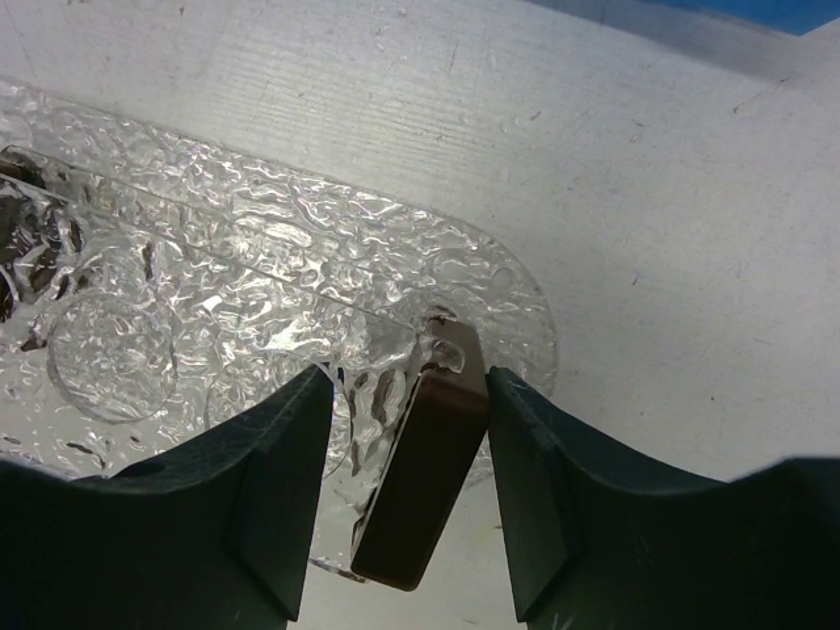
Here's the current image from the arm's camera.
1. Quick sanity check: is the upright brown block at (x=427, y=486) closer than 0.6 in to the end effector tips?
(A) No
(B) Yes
A
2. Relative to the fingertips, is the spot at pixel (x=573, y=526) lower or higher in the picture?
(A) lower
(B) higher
A
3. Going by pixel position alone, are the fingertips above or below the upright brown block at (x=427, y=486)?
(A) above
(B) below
A
